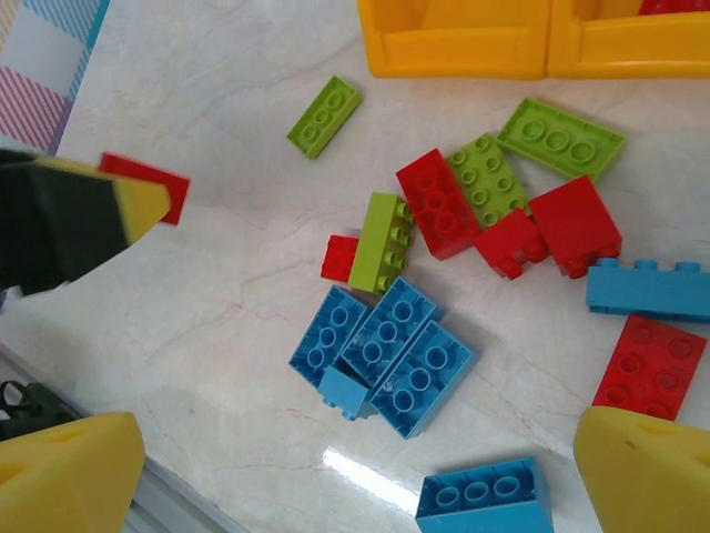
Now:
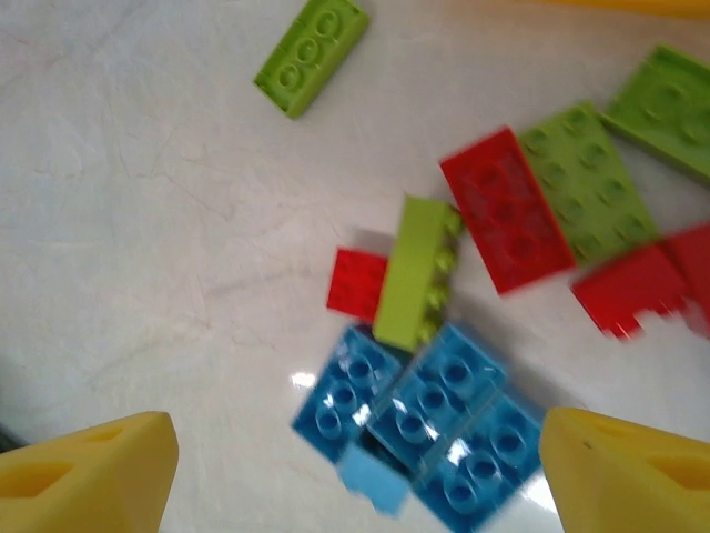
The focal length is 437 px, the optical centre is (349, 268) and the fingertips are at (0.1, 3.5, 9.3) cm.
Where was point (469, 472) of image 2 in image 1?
[410, 384]
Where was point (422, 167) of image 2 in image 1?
[391, 185]
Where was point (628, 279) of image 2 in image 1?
[504, 230]
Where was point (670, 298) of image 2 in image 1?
[530, 241]
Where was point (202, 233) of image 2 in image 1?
[244, 241]
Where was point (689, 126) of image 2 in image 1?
[549, 142]
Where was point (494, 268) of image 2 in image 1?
[428, 237]
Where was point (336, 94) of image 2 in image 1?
[340, 143]
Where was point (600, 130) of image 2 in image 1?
[496, 149]
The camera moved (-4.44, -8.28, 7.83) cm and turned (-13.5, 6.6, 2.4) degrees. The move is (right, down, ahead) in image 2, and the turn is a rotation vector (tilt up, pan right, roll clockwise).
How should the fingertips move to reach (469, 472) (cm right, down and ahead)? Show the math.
Match in image 1: (410, 384)
Lens distortion: small
With the camera's turn undone = (410, 384) rotated by (13.5, -6.6, -2.4) degrees = (360, 276)
Shift in y = 276 - 472 = -196 px
Pixels from centre = 276 - 268 = 8 px
Depth = (focal length * move down - pixels from centre * move ahead) / shift = (437 * (-8.28) - 8 * 7.83) / (-196) = (-3618.36 - 62.64) / (-196) = -3681 / (-196) = 18.8 cm
Right of the camera = (x - centre x) * depth / focal length = (469 - 349) * 18.8 / 437 = 5.2 cm
Down from the camera = (y - centre y) * depth / focal length = (472 - 268) * 18.8 / 437 = 8.8 cm
Offset = (right, down, depth) - fingertips = (5.2, 8.8, 18.8) - (0.1, 3.5, 9.3) = (5.1, 5.3, 9.5) cm
Is that point where the fingertips would close? no
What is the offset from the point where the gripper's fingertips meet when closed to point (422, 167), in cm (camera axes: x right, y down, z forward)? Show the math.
Match in image 1: (391, 185)
Lens distortion: small
With the camera's turn undone = (391, 185) rotated by (13.5, -6.6, -2.4) degrees = (336, 71)
Shift in y = 71 - 167 = -96 px
Pixels from centre = 71 - 268 = -197 px
Depth = (focal length * move down - pixels from centre * move ahead) / shift = (437 * (-8.28) - (-197) * 7.83) / (-96) = (-3618.36 - (-1542.51)) / (-96) = -2075.85 / (-96) = 21.6 cm
Right of the camera = (x - centre x) * depth / focal length = (422 - 349) * 21.6 / 437 = 3.6 cm
Down from the camera = (y - centre y) * depth / focal length = (167 - 268) * 21.6 / 437 = -5.0 cm
Offset = (right, down, depth) - fingertips = (3.6, -5.0, 21.6) - (0.1, 3.5, 9.3) = (3.5, -8.5, 12.3) cm
Is that point where the fingertips would close? no
